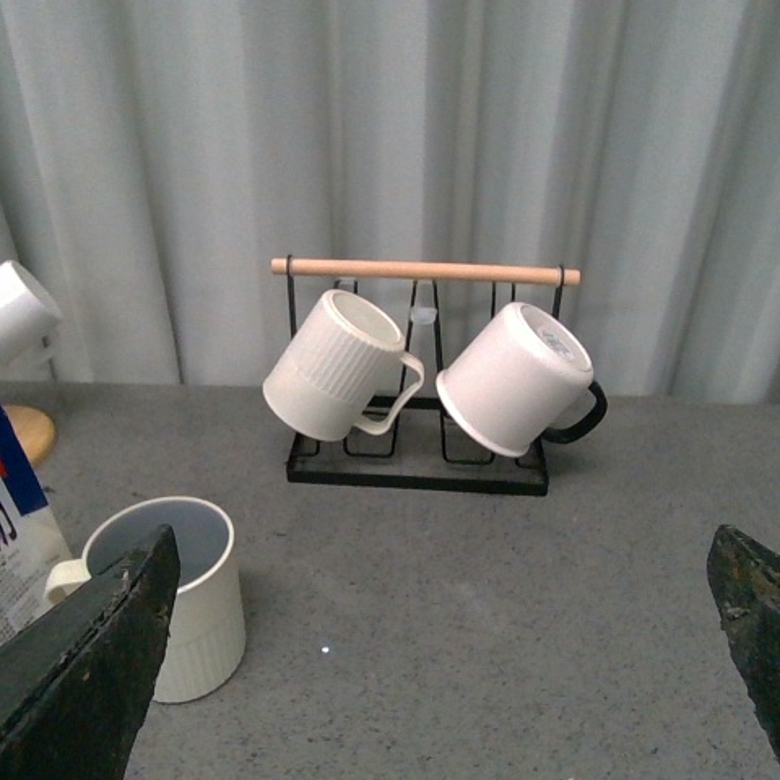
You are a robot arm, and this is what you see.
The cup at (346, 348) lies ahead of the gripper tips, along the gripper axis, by 35.6 cm.
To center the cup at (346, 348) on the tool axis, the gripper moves 3.2 cm to the left and 13.8 cm down.
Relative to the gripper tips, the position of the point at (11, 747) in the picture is lower.
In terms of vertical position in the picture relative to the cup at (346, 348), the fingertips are further down.
